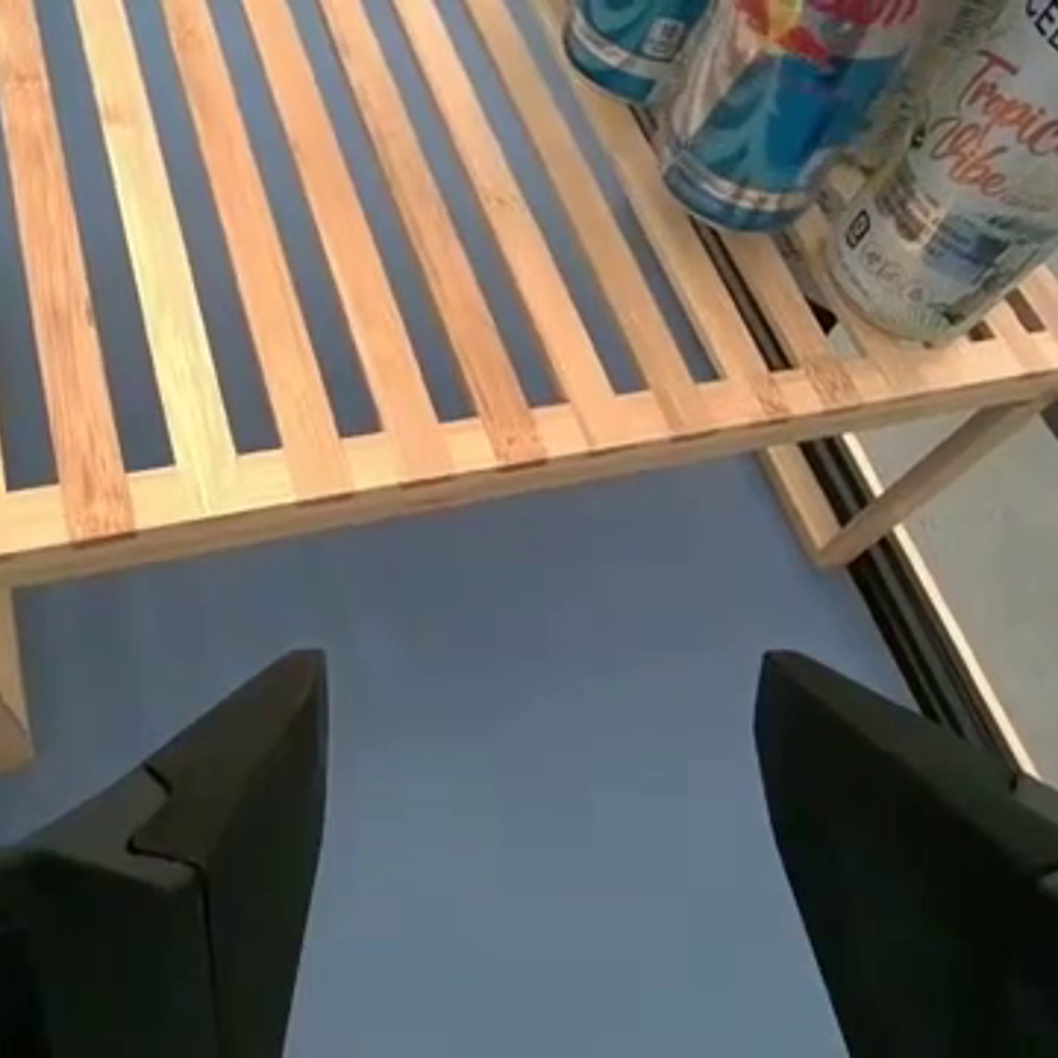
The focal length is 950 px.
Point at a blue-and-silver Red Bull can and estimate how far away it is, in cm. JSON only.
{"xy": [794, 60], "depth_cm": 25.1}
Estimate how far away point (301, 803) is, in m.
0.089
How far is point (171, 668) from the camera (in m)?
0.376
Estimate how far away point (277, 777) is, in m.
0.080
